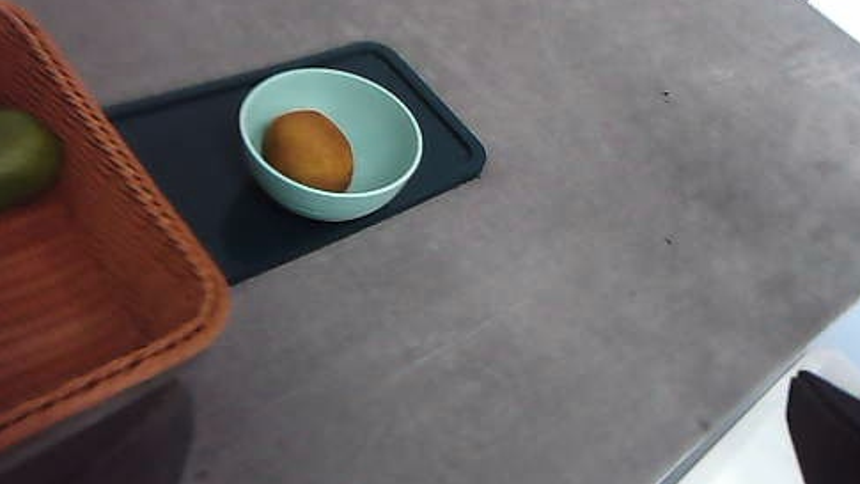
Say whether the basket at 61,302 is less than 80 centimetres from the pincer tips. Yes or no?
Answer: yes
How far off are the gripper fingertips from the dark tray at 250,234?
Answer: 0.438 metres
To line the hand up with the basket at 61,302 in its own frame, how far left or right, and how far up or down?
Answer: 0.241 metres left / 0.137 metres down
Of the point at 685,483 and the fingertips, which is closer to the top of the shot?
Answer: the fingertips
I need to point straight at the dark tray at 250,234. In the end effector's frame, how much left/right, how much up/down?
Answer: 0.161 metres left / 0.133 metres down
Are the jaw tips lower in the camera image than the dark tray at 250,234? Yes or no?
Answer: yes
